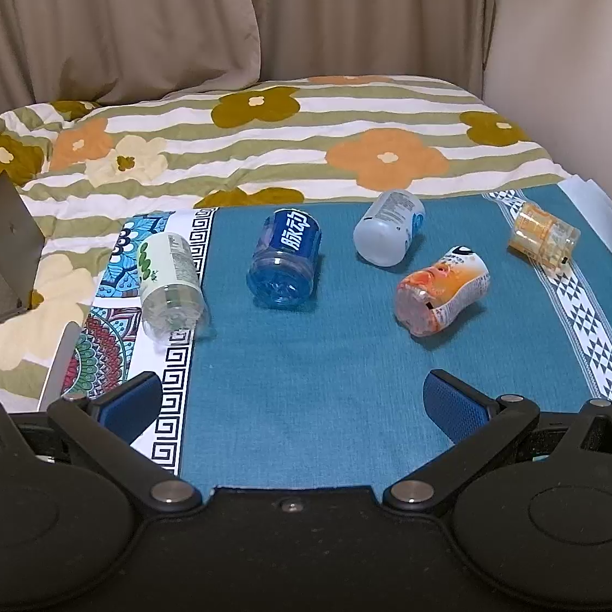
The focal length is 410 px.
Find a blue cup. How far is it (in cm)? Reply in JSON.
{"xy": [285, 258], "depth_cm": 37.7}
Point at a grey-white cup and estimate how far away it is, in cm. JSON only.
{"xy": [388, 228], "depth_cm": 40.4}
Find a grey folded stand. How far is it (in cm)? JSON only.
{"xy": [1, 258], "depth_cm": 61.4}
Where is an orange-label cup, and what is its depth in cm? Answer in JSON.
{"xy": [443, 291], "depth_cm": 34.3}
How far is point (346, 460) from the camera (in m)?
0.304
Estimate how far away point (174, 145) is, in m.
1.054
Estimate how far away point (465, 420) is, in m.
0.109
